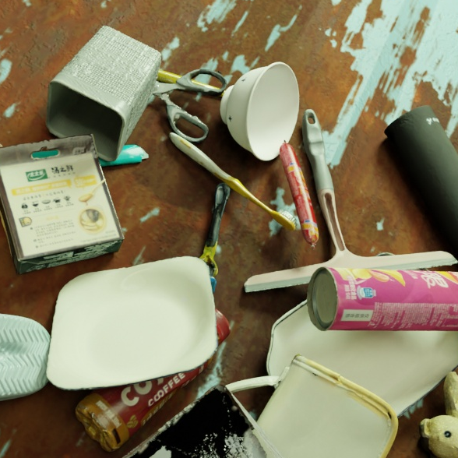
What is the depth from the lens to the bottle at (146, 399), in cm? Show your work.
Opposite edges: (88, 435), (221, 312)
Real size across the view ~ 18.2 cm
Apparent size = sqrt((221 - 88)**2 + (435 - 312)**2) = 181 px
Focal length ~ 710 px
Depth = focal length * real size / apparent size = 710 * 18.2 / 181 = 71.4 cm
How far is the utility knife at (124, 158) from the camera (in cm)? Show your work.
Opposite edges: (33, 158), (145, 152)
Real size across the view ~ 12.8 cm
Apparent size = sqrt((145 - 33)**2 + (158 - 152)**2) = 112 px
Depth = focal length * real size / apparent size = 710 * 12.8 / 112 = 81.1 cm
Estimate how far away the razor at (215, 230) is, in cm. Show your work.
Opposite edges: (227, 184), (212, 291)
Real size across the view ~ 12.3 cm
Apparent size = sqrt((227 - 212)**2 + (291 - 184)**2) = 108 px
Depth = focal length * real size / apparent size = 710 * 12.3 / 108 = 80.9 cm
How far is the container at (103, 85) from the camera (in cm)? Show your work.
Opposite edges: (114, 28), (59, 138)
Real size across the view ~ 13.8 cm
Apparent size = sqrt((114 - 59)**2 + (138 - 28)**2) = 123 px
Depth = focal length * real size / apparent size = 710 * 13.8 / 123 = 79.7 cm
